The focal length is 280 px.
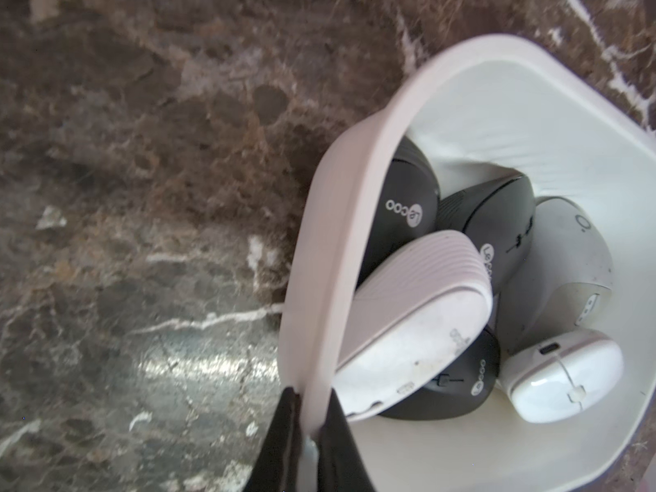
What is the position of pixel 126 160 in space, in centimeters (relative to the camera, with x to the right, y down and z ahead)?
(-8.4, -3.3, 10.9)

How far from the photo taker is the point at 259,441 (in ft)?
0.551

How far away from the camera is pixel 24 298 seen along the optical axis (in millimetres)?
106

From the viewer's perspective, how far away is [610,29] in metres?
0.193

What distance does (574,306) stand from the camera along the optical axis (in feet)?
0.544

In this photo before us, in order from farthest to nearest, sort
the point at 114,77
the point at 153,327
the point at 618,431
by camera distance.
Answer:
the point at 618,431
the point at 153,327
the point at 114,77

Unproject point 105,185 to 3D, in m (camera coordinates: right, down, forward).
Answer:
(-0.092, -0.023, 0.108)

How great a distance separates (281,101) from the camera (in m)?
0.126

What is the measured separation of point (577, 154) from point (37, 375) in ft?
0.874

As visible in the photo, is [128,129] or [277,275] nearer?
[128,129]

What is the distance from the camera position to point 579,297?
0.542ft

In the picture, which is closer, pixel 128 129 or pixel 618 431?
pixel 128 129

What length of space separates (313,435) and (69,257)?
0.119m

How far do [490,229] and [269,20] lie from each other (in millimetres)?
136

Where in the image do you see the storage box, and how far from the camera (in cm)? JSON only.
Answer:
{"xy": [563, 128], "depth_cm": 12.1}

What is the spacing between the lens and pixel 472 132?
5.12 inches

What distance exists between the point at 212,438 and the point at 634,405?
24.8cm

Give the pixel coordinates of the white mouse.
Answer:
[415, 316]

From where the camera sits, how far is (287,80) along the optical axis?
12.5 cm
